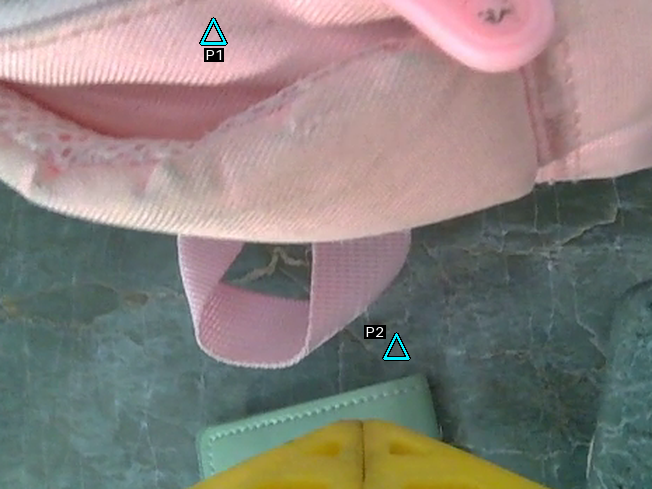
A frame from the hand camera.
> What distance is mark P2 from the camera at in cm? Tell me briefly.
Around 16.5 cm.
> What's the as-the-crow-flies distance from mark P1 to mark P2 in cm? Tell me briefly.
Best guess: 10.9 cm.
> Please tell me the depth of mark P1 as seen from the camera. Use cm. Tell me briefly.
Roughly 8.6 cm from the viewpoint.
